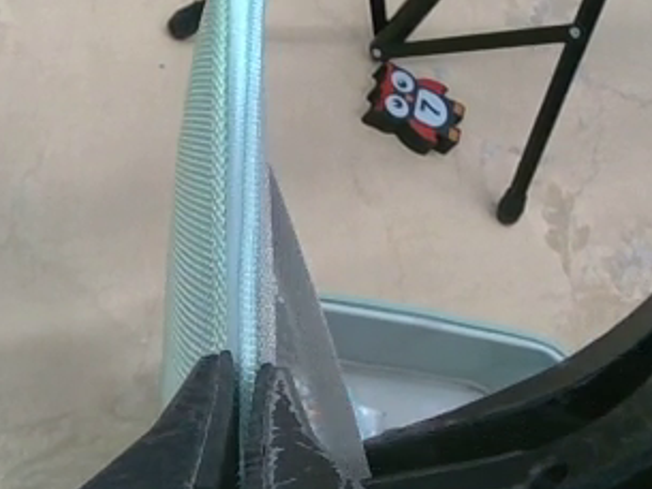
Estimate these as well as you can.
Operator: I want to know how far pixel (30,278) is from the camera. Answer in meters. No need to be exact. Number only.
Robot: 0.44
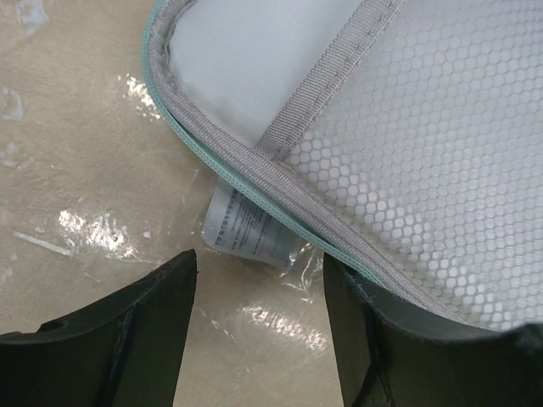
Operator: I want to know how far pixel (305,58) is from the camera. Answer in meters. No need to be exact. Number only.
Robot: 0.13
